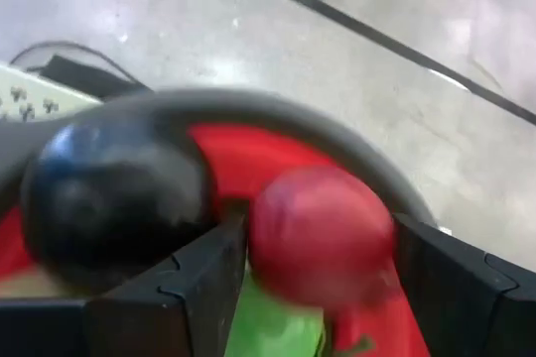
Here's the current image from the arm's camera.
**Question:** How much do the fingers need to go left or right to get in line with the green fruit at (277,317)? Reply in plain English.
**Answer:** Compared with the fingertips, the green fruit at (277,317) sits off to the side by 1.7 cm to the left.

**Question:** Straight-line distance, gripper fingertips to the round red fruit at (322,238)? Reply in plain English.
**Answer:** Measured from the fingertips, the round red fruit at (322,238) is 1.6 cm away.

